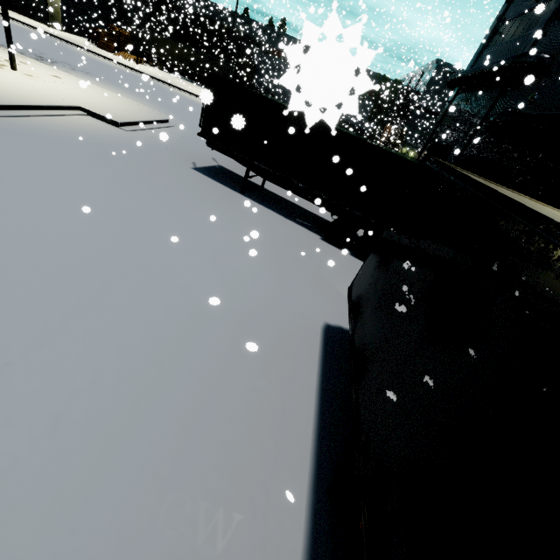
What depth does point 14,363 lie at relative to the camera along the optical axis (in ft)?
12.5

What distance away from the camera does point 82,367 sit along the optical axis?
161 inches

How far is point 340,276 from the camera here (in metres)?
9.02

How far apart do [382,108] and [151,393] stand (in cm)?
6099

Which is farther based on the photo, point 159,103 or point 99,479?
point 159,103

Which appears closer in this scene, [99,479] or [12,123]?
[99,479]

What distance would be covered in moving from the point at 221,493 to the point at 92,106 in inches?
686

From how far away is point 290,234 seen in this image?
33.6 ft

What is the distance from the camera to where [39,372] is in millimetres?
3842

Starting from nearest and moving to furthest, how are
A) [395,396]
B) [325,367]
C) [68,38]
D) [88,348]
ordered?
1. [395,396]
2. [88,348]
3. [325,367]
4. [68,38]

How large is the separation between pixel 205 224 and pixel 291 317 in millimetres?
4252

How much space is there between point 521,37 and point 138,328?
84.1 feet

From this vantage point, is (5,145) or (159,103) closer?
(5,145)

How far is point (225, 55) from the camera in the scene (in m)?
42.7

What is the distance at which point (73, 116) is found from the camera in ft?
40.8

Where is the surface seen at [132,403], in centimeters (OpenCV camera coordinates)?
(-206, 173, 392)

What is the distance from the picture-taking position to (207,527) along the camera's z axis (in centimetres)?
315

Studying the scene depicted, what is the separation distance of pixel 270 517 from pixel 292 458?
0.77 m

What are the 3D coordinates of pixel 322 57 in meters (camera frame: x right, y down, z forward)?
(0.08, -0.45, 0.56)

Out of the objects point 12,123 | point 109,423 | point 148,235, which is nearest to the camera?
point 109,423

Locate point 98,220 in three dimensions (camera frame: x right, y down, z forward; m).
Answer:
(-4.56, -1.51, 7.04)

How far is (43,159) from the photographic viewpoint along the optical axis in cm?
852

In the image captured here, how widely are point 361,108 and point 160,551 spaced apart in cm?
6220
